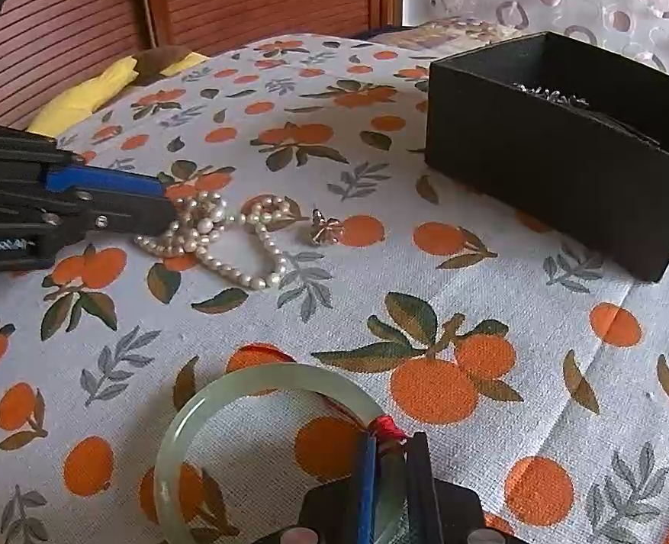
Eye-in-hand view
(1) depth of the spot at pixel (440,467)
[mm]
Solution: Around 120 mm.
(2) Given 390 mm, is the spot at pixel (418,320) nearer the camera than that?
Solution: Yes.
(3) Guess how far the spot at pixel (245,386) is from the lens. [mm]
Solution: Around 143 mm.
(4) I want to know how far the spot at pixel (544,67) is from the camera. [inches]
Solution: Around 10.1 in.
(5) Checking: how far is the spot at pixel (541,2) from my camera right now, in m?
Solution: Around 1.687 m.
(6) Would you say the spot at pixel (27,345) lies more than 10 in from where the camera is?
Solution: No.
